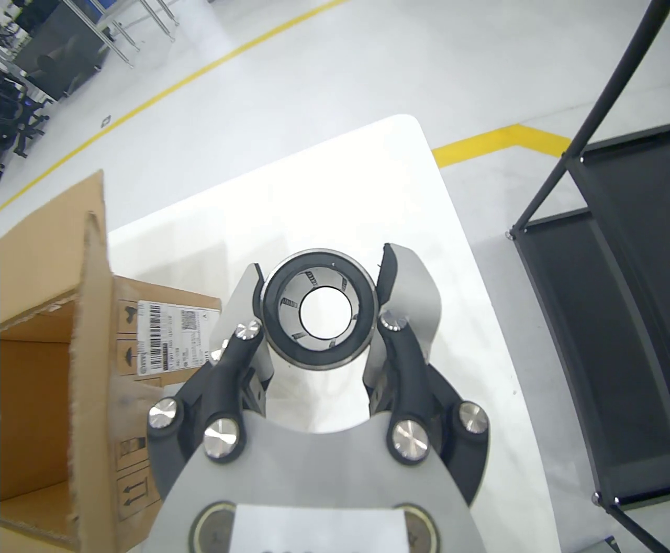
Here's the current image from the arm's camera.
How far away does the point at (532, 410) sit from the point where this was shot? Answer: 705mm
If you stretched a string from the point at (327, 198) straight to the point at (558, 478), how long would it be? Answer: 989mm
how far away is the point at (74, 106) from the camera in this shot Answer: 2426mm
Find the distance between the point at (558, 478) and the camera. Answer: 619mm
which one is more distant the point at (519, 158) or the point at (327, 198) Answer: The point at (519, 158)
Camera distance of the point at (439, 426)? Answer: 70mm
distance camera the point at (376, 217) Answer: 340mm
